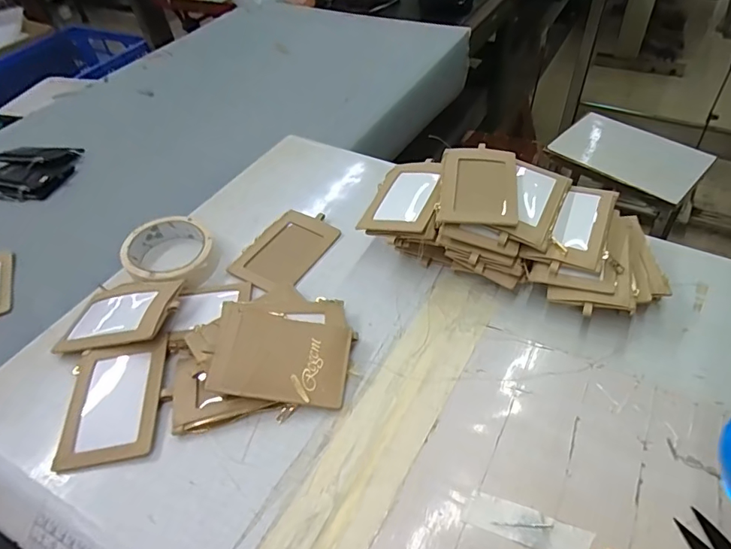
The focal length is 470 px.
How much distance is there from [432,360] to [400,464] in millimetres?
95

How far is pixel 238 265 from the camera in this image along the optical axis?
0.51 metres

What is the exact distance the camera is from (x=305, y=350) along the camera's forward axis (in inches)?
16.13

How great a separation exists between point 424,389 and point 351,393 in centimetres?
6.4

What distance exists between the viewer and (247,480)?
1.192 feet

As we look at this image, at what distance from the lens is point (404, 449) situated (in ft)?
1.21

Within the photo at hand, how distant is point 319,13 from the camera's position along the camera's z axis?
1.09 m

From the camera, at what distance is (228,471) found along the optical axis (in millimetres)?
369

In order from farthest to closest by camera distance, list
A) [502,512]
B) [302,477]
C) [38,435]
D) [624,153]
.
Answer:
1. [624,153]
2. [38,435]
3. [302,477]
4. [502,512]

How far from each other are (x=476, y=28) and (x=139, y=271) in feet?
3.10

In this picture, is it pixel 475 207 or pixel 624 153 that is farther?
pixel 624 153

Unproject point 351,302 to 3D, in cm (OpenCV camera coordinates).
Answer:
(-1.3, 2.9, 47.7)

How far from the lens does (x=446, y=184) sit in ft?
1.48

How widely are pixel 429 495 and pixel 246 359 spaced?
18.2cm

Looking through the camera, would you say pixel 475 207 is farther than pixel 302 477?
Yes

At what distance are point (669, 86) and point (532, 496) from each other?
2269mm

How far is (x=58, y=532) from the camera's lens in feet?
1.20

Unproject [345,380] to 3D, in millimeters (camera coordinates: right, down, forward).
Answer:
(-16, 93, 410)

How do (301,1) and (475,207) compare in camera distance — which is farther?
(301,1)

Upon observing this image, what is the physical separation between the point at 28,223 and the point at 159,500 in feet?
1.72

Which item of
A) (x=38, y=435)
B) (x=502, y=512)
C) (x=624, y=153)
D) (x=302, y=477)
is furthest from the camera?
(x=624, y=153)

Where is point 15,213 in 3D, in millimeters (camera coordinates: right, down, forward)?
(-498, -87, 718)

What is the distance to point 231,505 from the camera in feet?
1.16
